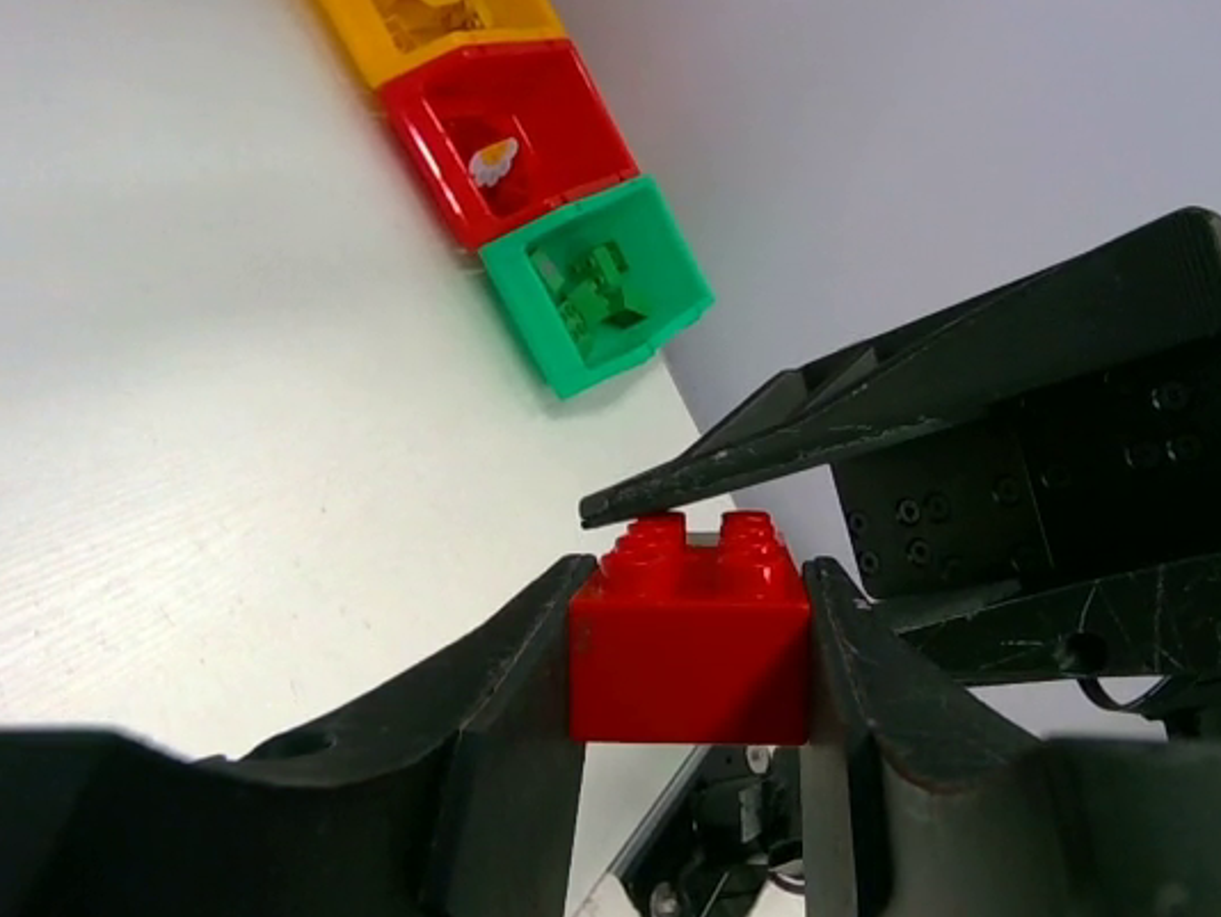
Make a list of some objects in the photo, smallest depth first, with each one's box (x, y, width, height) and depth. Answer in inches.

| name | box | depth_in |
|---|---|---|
| white plastic piece | [469, 137, 50, 53] | 25.2 |
| green lego brick | [480, 176, 233, 222] | 28.3 |

